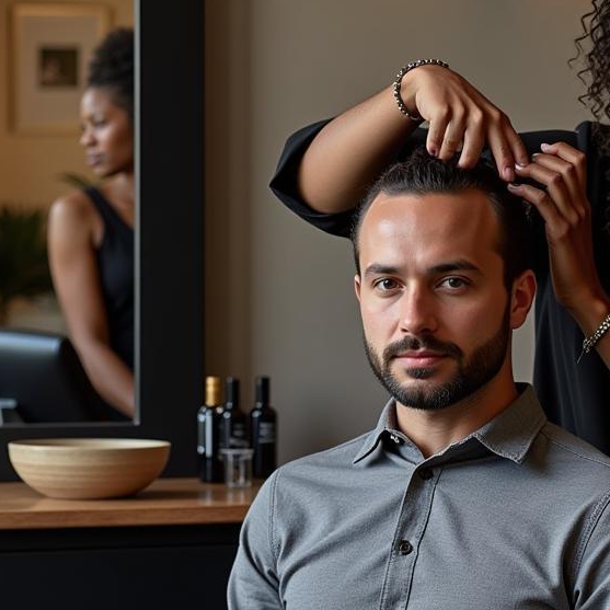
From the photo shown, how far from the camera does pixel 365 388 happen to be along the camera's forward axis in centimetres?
310

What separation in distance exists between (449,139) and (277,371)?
143 centimetres

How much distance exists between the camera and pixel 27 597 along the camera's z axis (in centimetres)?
253

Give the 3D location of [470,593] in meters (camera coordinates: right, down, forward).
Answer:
(0.18, 0.31, 1.65)

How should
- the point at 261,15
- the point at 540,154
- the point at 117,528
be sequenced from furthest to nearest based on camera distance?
1. the point at 261,15
2. the point at 117,528
3. the point at 540,154

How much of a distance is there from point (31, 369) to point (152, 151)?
478mm

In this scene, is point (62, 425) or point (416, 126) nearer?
point (416, 126)

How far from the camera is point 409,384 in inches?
66.8

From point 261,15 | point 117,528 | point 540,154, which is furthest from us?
point 261,15

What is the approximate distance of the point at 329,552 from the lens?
1.75 metres

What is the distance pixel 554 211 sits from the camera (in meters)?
1.73

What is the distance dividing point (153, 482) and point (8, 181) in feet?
2.11

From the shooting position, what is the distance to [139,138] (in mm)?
2966

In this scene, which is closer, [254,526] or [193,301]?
[254,526]

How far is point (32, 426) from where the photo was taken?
2.95m

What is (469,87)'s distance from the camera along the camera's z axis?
5.80 feet

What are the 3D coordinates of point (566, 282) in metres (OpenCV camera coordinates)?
(0.30, -0.03, 1.75)

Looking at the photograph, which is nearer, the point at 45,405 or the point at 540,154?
the point at 540,154

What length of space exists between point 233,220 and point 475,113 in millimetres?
1376

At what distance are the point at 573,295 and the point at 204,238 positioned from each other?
1.33m

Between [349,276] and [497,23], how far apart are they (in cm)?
59

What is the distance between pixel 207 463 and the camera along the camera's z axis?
287 cm

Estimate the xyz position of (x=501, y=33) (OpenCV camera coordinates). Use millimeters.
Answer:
(397, -550, 3112)
